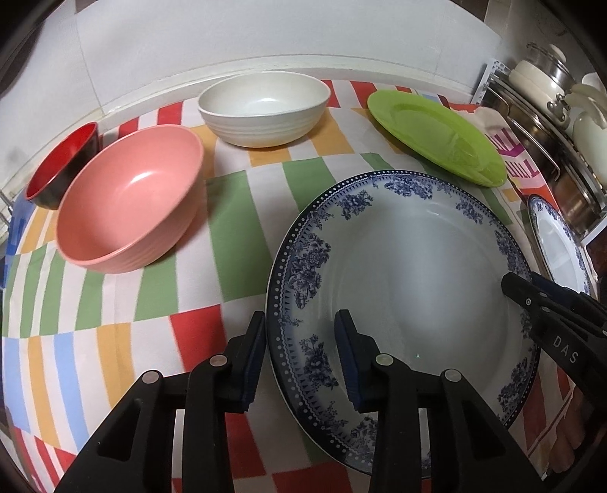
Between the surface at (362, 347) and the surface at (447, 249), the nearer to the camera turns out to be the surface at (362, 347).
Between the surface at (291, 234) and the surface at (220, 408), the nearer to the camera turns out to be the surface at (220, 408).
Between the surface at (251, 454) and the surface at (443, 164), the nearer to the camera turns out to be the surface at (251, 454).
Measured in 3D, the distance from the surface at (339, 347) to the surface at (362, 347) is 1.7 centimeters.
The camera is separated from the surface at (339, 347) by 9.9 centimeters.
